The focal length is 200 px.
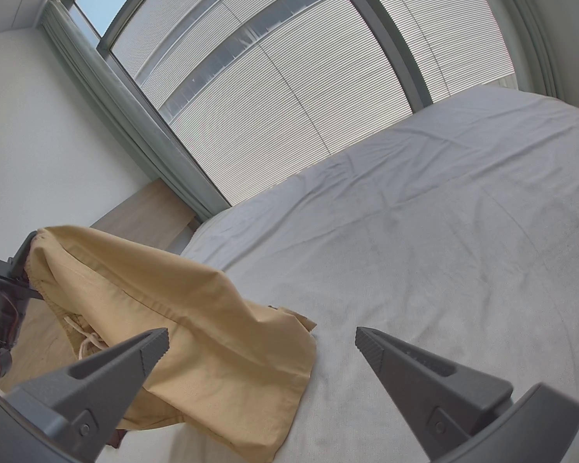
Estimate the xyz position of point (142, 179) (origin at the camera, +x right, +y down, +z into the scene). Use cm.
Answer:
(-103.8, -37.7, 117.2)

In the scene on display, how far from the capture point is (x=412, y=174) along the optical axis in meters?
0.50

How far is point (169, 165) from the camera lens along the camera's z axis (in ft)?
3.73

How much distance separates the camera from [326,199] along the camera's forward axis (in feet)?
2.17

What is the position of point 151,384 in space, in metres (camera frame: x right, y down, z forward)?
(-0.147, 0.173, 0.158)

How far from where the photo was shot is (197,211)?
1.36 meters

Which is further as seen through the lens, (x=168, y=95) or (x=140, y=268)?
(x=168, y=95)

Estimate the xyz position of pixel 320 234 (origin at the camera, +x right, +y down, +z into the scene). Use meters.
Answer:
(0.081, 0.008, 0.530)

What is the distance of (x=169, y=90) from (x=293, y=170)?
1007 millimetres

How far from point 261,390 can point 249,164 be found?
124.4 cm

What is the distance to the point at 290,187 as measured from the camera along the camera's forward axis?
954 mm

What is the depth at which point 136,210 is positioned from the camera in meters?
0.99

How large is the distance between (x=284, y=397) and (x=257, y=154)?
123.8cm

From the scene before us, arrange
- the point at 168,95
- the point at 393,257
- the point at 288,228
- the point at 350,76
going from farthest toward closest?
the point at 168,95, the point at 350,76, the point at 288,228, the point at 393,257

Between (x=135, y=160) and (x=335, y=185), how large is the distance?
1379mm

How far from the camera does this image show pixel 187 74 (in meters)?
0.96

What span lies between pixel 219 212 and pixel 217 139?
1.649 ft

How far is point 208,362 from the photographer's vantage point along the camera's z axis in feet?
0.70

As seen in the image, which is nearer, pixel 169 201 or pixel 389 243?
pixel 389 243

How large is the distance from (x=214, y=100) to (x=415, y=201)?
3.999 ft

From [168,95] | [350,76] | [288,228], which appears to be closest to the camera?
[288,228]

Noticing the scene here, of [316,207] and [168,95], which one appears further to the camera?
[168,95]

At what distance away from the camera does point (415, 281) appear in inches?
11.40
